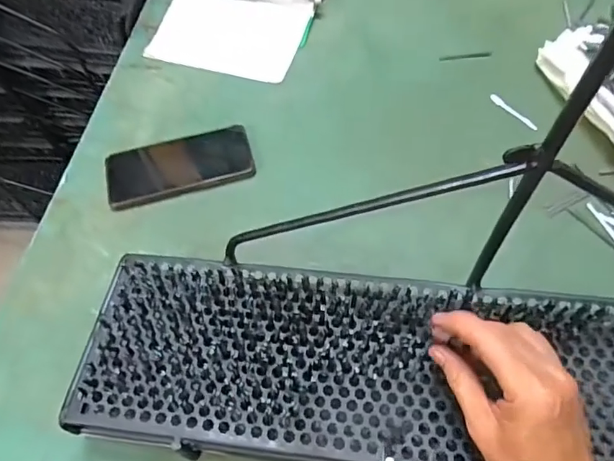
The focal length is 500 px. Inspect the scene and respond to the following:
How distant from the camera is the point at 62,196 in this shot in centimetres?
55.9

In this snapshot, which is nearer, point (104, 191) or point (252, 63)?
point (104, 191)

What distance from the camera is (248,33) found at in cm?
69.0

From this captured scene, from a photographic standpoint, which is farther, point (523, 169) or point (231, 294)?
point (231, 294)

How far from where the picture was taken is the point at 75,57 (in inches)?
41.35

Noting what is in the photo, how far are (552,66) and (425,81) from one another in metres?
0.149

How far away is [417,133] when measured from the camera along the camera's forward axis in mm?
600

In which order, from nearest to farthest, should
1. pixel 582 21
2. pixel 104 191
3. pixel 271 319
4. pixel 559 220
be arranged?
1. pixel 271 319
2. pixel 559 220
3. pixel 104 191
4. pixel 582 21

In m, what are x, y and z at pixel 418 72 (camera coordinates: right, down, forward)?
(0.145, -0.206, 0.645)

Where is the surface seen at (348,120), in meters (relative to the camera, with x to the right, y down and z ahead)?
(0.051, -0.133, 0.603)

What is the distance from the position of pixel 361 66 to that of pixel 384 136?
0.116 meters

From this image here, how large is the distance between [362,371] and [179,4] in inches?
23.23

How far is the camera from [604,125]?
0.532 m

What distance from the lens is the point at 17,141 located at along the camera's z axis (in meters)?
1.227

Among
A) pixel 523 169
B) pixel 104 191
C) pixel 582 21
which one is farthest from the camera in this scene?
pixel 582 21

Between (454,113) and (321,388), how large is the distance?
39.6 cm

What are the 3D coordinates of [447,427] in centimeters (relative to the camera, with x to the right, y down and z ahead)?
(10.0, 13.9, 35.2)

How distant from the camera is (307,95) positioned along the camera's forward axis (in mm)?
622

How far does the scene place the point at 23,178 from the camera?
4.107 ft

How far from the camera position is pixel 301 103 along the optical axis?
61.4 cm

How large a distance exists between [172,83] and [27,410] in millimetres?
421

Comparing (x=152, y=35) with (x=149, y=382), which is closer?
(x=149, y=382)

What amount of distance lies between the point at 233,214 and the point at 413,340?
0.799ft
